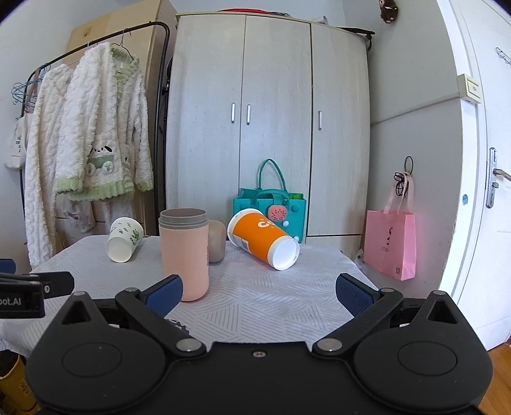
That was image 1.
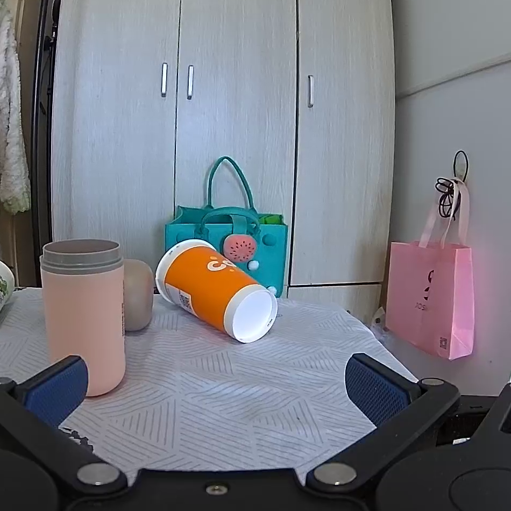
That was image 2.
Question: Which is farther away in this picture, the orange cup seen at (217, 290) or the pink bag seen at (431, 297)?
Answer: the pink bag

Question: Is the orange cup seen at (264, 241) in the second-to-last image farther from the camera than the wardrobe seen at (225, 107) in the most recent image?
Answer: no

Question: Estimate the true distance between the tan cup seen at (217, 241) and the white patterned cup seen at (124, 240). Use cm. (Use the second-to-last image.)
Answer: 16.8 cm

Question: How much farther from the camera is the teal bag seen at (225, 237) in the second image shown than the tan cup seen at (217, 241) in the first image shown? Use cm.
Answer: 54.4 cm

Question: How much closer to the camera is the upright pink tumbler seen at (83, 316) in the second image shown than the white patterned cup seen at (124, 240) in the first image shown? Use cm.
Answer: 10.6 cm

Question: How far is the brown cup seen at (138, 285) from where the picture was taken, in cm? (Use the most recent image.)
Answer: 39.5 cm

